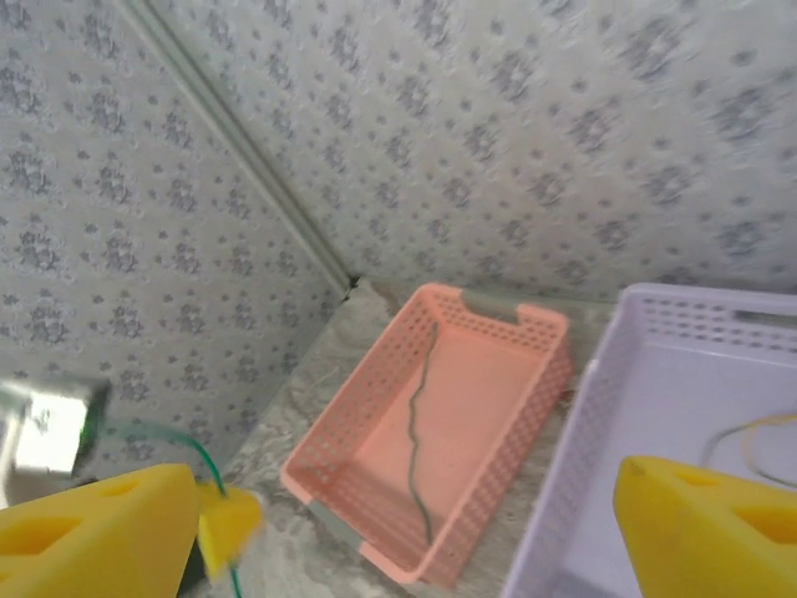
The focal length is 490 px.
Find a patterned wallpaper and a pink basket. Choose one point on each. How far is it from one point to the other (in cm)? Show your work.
Patterned wallpaper: at (153, 277), depth ≈ 65.2 cm
Pink basket: at (499, 358), depth ≈ 60.1 cm
Offset in the image plane ≈ 46.6 cm
Depth offset = 65.2 - 60.1 = 5.1 cm
Distance = √(offset in the image plane² + depth offset²) = √(46.6² + 5.1²) = 46.9 cm
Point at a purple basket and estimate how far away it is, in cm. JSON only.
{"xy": [690, 364], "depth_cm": 48.9}
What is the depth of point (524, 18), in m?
0.394
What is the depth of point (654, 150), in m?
0.425
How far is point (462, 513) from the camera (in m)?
0.421
